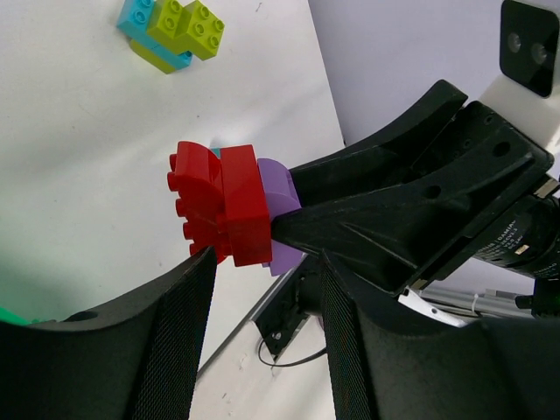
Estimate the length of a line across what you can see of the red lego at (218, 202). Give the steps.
True size ~ 4.2 cm
Endpoints: (177, 212), (263, 193)
Size in the image = sqrt((263 - 177)**2 + (212 - 193)**2) = 88 px
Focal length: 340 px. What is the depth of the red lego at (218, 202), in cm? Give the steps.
Distance = focal length * true size / size in the image = 340 * 4.2 / 88 = 16.2 cm
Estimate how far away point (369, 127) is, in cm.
62.0
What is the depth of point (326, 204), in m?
0.17
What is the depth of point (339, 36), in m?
0.55
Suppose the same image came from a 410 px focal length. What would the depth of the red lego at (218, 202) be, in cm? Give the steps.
Distance = focal length * true size / size in the image = 410 * 4.2 / 88 = 19.6 cm
